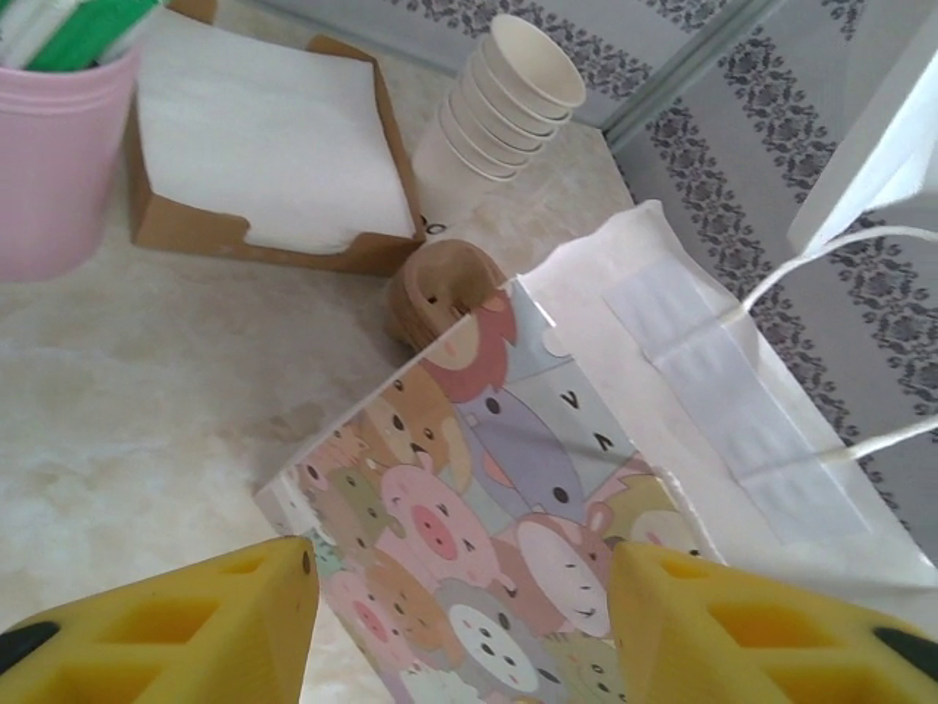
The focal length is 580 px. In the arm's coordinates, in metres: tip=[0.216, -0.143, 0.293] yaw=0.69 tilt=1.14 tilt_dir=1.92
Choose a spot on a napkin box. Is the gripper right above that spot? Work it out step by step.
Napkin box: at (264, 134)
Spot straight below the gripper: (133, 670)
Offset right in the image ≈ -0.020 m (measured parallel to the ground, though from here the point appears right of the landing spot)
Offset up in the image ≈ 0.354 m
Image right, in the arm's axes = (cos(yaw), sin(yaw)) = (cos(0.69), sin(0.69)) = (0.771, 0.637)
Image up, in the arm's axes = (-sin(yaw), cos(yaw)) = (-0.637, 0.771)
Move = offset right × image right + offset up × image up = -0.020 × (0.771, 0.637) + 0.354 × (-0.637, 0.771) = (-0.241, 0.260) m
Target = tip + move = (0.216, -0.143) + (-0.241, 0.260) = (-0.025, 0.117) m
Length of the move = √((-0.241)² + 0.260²) = 0.355 m
Lined up (within 0.02 m)? 0.355 ≥ 0.02, so no
